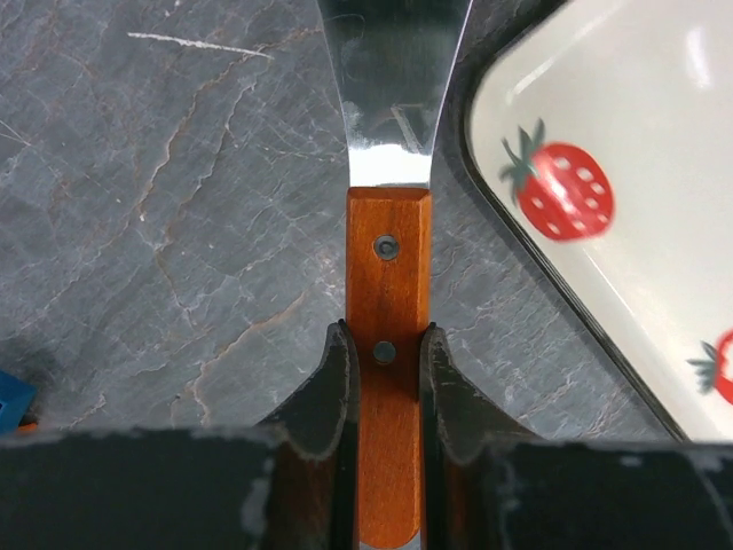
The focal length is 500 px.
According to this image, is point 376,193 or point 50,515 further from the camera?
point 376,193

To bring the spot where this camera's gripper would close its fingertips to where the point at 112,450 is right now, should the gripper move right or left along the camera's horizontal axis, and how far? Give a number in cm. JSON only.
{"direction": "left", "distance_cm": 2.6}

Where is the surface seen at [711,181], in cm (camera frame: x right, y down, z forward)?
(16.6, -4.5, 22.6)

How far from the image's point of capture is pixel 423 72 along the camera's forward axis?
12.5 cm

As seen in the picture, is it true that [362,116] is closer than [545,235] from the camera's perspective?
Yes

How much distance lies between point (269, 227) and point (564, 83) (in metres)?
0.157

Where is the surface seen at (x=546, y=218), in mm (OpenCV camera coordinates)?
(88, -27, 235)

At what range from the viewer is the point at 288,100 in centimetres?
24.1

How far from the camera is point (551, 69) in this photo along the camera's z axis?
0.739ft

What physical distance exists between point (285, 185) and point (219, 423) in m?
0.132

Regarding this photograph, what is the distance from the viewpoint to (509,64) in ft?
0.744

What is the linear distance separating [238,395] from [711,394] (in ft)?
0.806

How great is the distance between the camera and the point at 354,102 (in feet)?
0.425

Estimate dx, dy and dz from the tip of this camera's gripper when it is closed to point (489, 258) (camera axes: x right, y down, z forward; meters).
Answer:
(0.053, -0.027, 0.095)

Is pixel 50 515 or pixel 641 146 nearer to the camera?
pixel 50 515

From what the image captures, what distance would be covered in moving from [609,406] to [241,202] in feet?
0.710

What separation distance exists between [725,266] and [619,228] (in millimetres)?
57

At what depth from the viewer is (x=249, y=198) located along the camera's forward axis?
0.250m

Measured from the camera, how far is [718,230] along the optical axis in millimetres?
229

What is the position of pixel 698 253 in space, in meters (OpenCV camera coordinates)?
(0.163, -0.010, 0.231)

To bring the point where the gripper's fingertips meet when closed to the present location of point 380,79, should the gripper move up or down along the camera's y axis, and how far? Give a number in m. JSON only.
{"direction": "up", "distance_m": 0.069}

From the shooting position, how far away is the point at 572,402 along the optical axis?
252mm

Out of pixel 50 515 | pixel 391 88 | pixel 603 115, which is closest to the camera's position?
pixel 50 515

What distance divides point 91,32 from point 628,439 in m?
0.335

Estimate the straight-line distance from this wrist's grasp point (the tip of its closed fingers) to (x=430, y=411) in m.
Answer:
0.063

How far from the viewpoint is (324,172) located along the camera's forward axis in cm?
24.5

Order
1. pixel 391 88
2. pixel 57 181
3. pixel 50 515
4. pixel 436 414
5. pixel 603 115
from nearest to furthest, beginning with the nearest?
pixel 50 515, pixel 436 414, pixel 391 88, pixel 603 115, pixel 57 181
